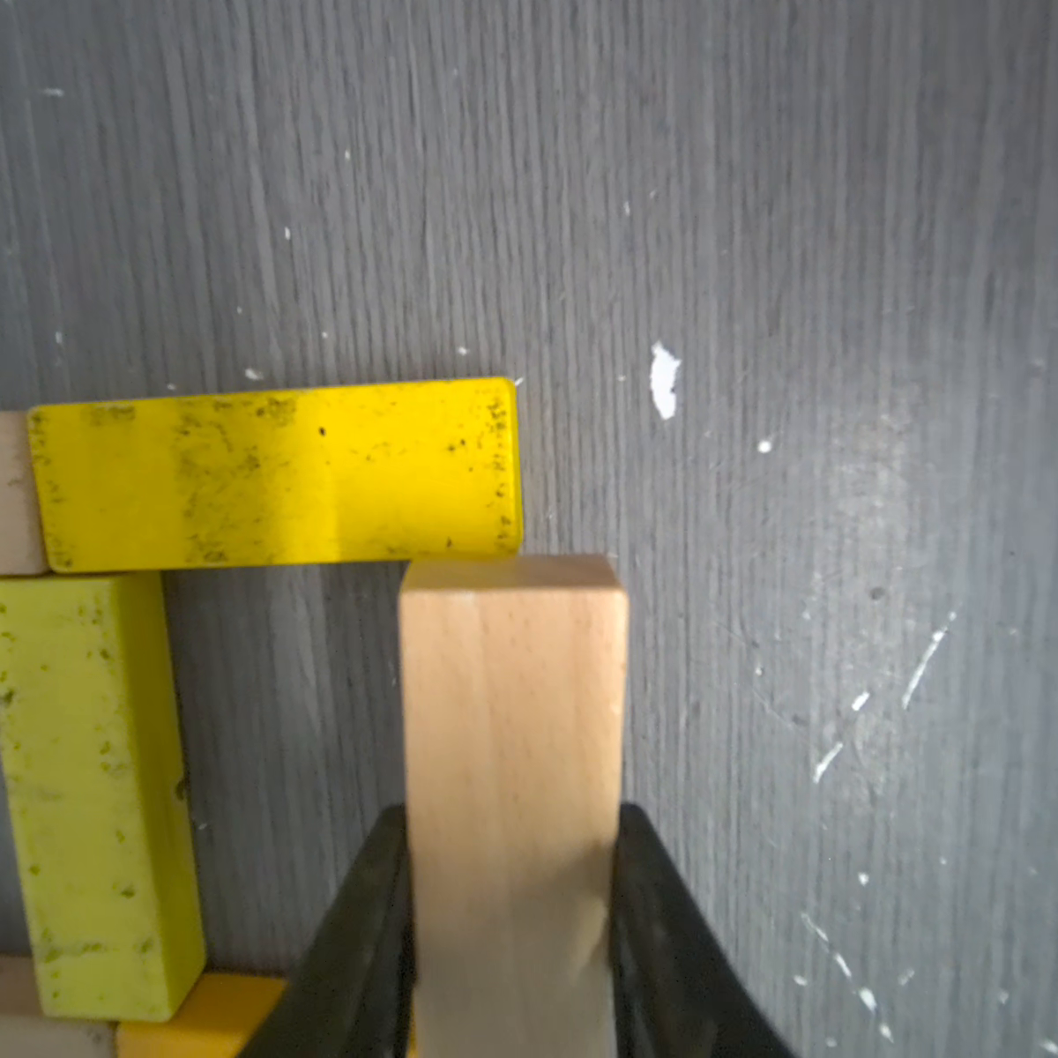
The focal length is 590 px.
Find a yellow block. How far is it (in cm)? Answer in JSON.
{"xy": [354, 472], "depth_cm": 10.5}
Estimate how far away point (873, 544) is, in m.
0.113
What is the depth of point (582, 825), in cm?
7.8
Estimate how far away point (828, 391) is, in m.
0.110
